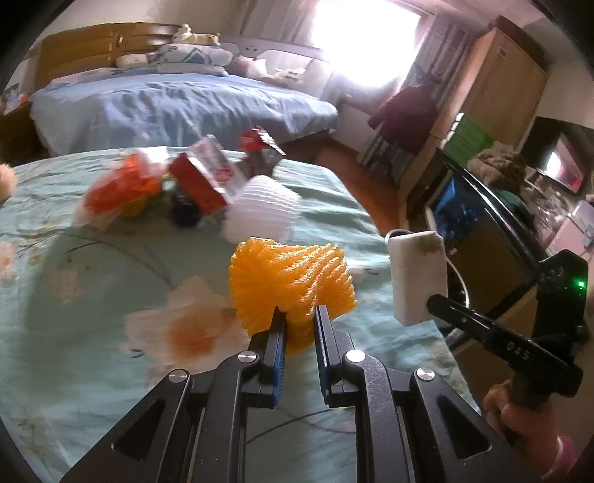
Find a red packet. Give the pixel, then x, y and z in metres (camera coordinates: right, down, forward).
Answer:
(260, 146), at (-0.059, -0.155, 0.301)

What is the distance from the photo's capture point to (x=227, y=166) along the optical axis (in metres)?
0.227

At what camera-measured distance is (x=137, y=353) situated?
0.124m

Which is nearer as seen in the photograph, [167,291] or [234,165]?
[167,291]

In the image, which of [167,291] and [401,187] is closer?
[167,291]

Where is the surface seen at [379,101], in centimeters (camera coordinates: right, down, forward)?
(87.1, -171.2, 204.1)

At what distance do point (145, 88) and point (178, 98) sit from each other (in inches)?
4.42

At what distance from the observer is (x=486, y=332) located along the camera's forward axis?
11.4 centimetres

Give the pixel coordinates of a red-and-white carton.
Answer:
(208, 178)

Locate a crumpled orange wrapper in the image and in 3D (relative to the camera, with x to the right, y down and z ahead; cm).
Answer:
[126,189], at (-14.6, -5.5, 14.6)

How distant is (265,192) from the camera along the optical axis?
0.220 m

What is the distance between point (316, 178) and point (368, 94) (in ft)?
8.060

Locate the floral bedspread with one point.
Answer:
(92, 297)

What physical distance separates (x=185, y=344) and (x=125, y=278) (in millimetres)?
81

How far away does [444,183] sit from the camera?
1085 millimetres

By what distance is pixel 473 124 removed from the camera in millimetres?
1079

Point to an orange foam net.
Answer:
(291, 282)

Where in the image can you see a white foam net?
(260, 207)

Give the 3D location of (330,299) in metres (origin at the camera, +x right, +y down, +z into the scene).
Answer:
(0.017, 0.026, 0.135)

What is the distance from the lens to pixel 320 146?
1.762 meters

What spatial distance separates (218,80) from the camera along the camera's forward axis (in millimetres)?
1048

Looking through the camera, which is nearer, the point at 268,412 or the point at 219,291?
the point at 268,412

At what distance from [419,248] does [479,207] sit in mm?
713
